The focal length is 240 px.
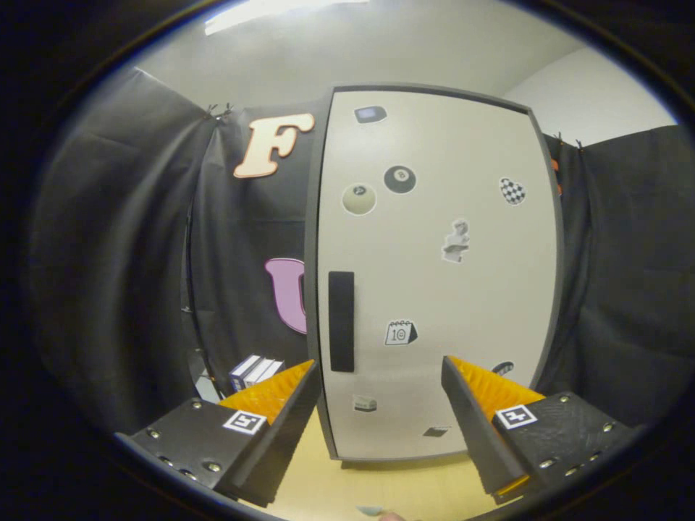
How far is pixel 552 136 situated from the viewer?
27.35 inches

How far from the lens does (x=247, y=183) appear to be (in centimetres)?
79.6

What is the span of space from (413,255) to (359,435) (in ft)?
1.217

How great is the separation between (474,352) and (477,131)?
380mm

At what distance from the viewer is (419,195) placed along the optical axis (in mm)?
280

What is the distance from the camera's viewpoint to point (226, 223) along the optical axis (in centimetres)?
79.9

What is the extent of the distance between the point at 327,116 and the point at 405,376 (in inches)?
17.86

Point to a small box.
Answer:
(254, 371)

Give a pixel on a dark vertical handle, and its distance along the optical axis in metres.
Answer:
(341, 321), 0.282 metres

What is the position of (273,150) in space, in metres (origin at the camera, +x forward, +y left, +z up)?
(0.788, 0.298, 0.476)

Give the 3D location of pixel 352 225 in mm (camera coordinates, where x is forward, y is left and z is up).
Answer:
(290, -5, 50)

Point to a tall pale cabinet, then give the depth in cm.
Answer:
(435, 275), 28.0 cm

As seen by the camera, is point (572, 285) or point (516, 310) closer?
point (516, 310)

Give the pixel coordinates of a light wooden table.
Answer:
(392, 485)

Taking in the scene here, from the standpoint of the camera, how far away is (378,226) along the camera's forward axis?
286mm

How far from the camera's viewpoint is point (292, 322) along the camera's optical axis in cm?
77.0

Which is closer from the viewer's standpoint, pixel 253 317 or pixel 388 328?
pixel 388 328

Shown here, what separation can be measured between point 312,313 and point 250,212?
2.132ft

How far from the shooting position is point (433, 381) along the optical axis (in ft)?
0.940

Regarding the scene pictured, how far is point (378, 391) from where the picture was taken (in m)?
0.297
